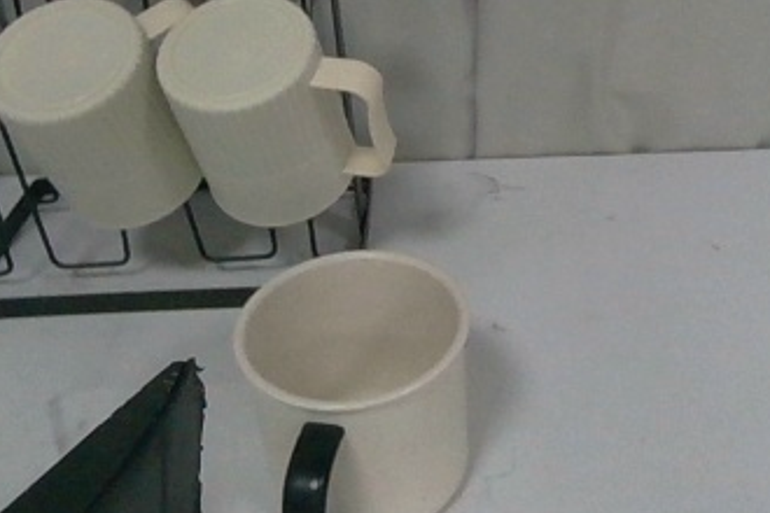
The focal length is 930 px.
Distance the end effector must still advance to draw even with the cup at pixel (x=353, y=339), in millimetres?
259 mm
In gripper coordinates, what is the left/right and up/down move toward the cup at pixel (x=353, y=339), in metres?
0.064 m left and 0.222 m down
